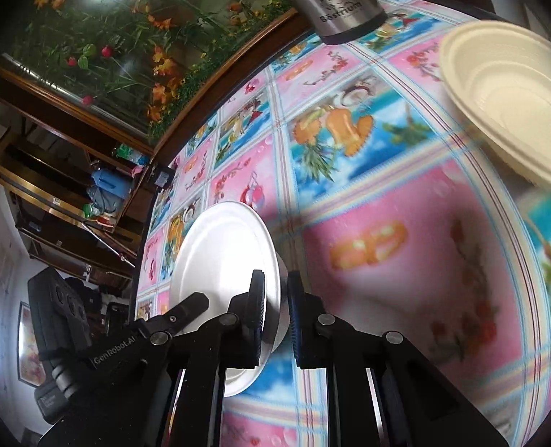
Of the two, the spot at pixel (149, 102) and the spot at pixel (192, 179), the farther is the spot at pixel (149, 102).
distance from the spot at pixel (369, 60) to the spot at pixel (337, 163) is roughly fifteen centimetres
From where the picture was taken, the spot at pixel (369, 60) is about nineteen centimetres away.
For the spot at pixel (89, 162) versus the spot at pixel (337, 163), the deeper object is the spot at pixel (89, 162).
